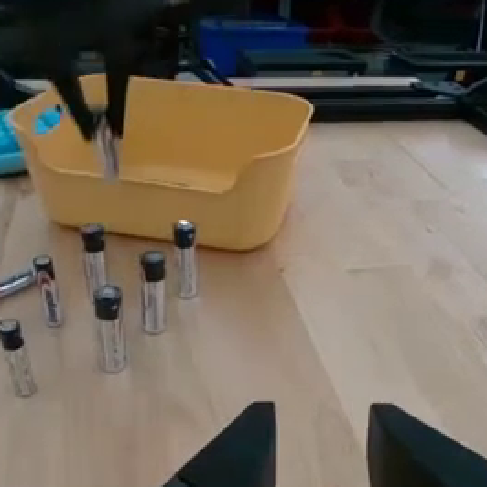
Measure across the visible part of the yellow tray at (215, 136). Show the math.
Actual span ~ 18.1 cm
Edges: (17, 137), (291, 176)
Span in pixels = sqrt((291 - 17)**2 + (176 - 137)**2) = 277 px
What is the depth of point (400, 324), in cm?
36.2
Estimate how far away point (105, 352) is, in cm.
30.7
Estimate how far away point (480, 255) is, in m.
0.435
